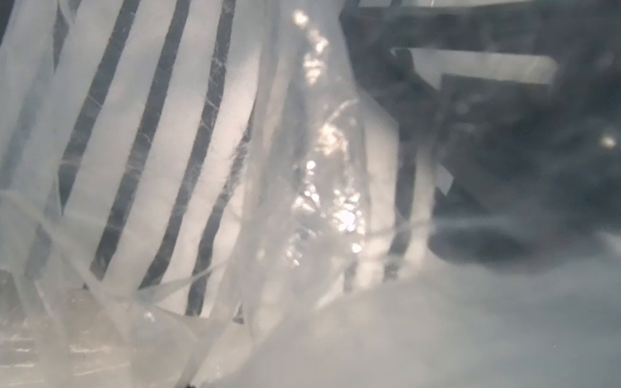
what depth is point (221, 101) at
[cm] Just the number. 15.0
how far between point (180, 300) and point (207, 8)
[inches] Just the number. 4.3
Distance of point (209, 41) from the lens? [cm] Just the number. 14.8
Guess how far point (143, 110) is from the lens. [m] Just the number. 0.138
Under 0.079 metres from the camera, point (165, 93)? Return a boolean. False
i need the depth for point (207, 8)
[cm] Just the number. 14.8
